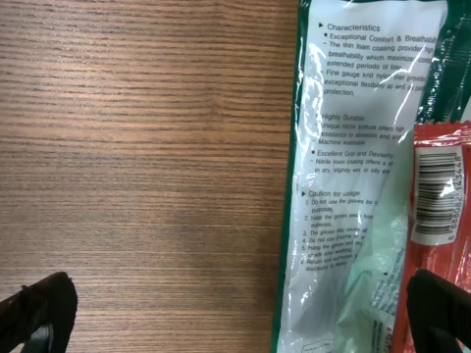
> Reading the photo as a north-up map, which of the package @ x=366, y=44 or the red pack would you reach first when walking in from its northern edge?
the package
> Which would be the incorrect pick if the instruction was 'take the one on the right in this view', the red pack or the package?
the package
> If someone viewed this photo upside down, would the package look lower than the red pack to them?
yes
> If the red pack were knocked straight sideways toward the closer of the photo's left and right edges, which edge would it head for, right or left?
right
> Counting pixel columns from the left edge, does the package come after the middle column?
yes
